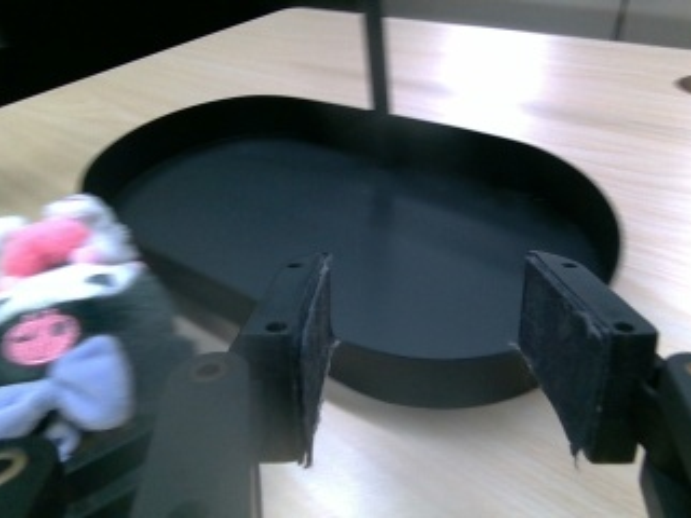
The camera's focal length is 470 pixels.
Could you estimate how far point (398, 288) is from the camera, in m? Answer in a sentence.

In camera coordinates, point (398, 288) has a depth of 0.213 meters.

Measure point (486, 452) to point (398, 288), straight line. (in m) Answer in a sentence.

The distance separating point (486, 452) and point (398, 288) is roughly 0.082 meters.

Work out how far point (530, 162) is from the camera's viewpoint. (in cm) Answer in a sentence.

Seen from the camera, point (530, 162) lies at a depth of 23.6 centimeters.

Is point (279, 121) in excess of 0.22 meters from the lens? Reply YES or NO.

YES

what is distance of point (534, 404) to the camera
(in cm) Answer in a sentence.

The distance between the lens and point (534, 404) is 16.2 centimeters.

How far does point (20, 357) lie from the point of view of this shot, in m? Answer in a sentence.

The camera sees point (20, 357) at a depth of 0.158 meters.

